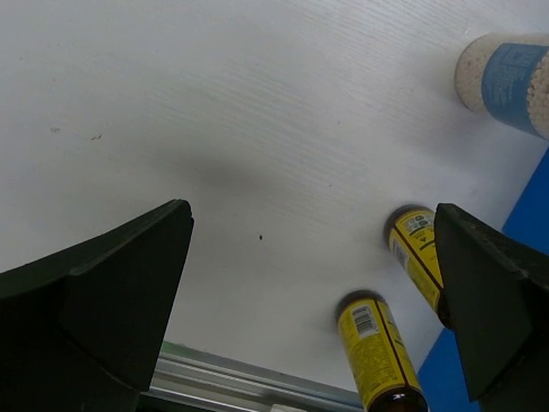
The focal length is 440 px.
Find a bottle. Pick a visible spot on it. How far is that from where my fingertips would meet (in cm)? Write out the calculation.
Where the fingertips would meet: at (310, 212), depth ≈ 14.9 cm
Bottle: at (383, 371), depth ≈ 27.4 cm
Forward = object depth - fingertip depth = 27.4 - 14.9 = 12.5 cm
Right of the fingertips ≈ 4.1 cm
Down from the fingertips ≈ 11.4 cm
Total distance = sqrt(forward^2 + right^2 + down^2) = sqrt(12.5^2 + 4.1^2 + 11.4^2) = 17.4 cm
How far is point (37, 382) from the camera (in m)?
0.074
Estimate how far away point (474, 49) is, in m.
0.299
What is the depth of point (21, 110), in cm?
28.3
